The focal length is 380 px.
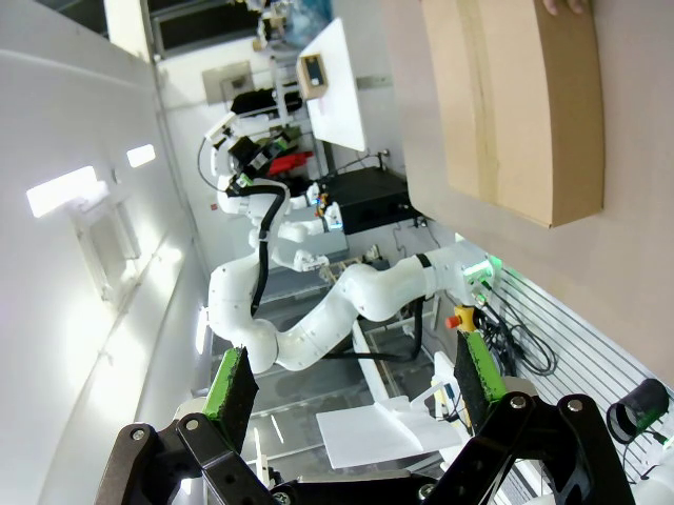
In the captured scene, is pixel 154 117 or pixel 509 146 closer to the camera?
pixel 509 146

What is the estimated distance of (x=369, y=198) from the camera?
2689 mm

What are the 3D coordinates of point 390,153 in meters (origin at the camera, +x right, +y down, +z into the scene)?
(0.480, -0.976, 3.323)

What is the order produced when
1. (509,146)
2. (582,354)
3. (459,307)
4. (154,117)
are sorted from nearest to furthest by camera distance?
(509,146)
(582,354)
(459,307)
(154,117)

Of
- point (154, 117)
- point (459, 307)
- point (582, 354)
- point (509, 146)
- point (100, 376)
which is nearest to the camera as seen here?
point (509, 146)

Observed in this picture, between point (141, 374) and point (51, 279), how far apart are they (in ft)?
3.643

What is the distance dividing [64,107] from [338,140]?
2.225 meters

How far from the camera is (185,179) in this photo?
5785 mm

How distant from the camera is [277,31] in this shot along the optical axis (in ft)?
15.448

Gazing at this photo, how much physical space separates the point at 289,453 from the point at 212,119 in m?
5.047

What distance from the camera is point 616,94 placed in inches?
12.87

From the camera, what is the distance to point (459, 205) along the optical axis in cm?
80.6

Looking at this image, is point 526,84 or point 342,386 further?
point 342,386

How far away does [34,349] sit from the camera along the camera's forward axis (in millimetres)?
1452

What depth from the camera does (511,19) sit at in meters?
0.334

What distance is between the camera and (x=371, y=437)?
1.065m

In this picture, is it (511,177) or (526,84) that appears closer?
(526,84)

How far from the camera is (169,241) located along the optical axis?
14.369 feet

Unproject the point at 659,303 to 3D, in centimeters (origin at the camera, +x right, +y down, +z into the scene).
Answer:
(38.8, 5.0, 34.1)

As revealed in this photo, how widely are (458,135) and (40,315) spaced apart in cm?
209.1

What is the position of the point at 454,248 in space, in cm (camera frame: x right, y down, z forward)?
(31.2, -3.6, 98.6)

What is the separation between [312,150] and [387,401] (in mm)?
4993

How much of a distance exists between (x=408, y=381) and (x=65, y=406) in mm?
2886
